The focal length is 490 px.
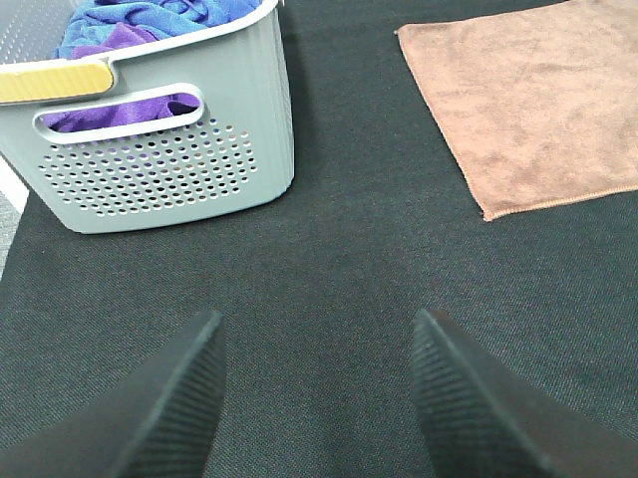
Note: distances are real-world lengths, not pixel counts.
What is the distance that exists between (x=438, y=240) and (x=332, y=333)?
12.7cm

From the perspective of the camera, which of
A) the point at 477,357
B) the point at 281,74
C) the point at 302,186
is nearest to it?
the point at 477,357

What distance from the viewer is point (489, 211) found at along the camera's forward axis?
447mm

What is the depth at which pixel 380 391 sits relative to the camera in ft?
1.149

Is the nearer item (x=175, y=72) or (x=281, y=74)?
(x=175, y=72)

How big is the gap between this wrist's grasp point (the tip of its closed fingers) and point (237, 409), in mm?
258

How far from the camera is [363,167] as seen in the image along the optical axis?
0.496m

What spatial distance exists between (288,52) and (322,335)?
405mm

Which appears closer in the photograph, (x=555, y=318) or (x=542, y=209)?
(x=555, y=318)

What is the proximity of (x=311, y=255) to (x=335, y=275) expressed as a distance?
0.099 feet

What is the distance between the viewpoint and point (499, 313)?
15.04 inches

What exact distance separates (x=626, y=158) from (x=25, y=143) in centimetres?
52.0

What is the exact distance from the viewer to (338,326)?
15.18 inches

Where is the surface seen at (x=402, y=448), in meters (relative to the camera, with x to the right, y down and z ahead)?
(0.056, 0.152, 0.326)

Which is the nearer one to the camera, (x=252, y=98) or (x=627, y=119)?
(x=252, y=98)

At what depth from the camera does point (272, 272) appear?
1.390 ft

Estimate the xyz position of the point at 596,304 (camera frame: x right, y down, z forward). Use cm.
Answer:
(21.4, 6.7, 38.0)

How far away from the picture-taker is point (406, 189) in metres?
0.473

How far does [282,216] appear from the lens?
0.463 m

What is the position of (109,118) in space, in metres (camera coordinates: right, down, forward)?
(-0.180, -0.086, 0.428)

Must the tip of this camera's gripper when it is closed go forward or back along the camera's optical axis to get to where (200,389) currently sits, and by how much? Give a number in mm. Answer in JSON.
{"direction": "back", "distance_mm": 23}

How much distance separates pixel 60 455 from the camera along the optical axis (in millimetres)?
63

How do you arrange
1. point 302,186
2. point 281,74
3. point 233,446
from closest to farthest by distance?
point 233,446
point 281,74
point 302,186

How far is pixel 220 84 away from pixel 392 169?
206 mm

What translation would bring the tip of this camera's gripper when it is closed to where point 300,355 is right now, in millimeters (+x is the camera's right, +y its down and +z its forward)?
(-13, 73, 252)

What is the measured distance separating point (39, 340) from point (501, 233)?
1.293 feet

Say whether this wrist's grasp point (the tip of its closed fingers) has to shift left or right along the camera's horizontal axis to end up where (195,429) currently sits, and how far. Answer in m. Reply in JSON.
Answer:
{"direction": "left", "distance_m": 0.023}
